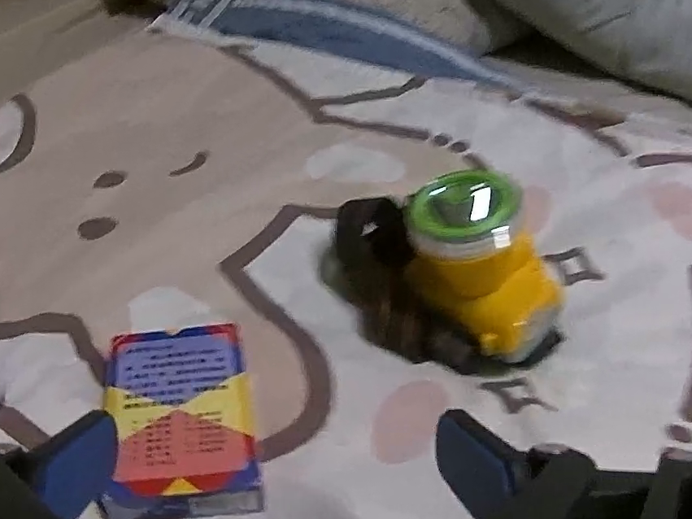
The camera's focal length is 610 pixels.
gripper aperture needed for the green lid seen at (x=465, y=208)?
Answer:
5 cm.
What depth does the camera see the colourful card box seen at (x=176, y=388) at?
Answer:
24 cm.
